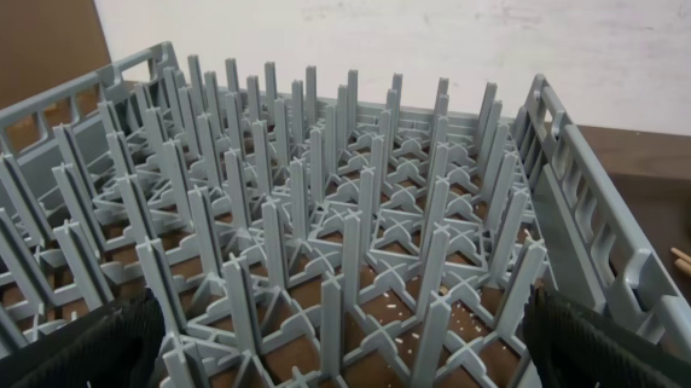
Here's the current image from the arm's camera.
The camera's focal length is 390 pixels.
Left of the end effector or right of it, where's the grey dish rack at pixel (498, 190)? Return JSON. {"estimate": "right"}
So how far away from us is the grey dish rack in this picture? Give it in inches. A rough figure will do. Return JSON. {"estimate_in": 13}
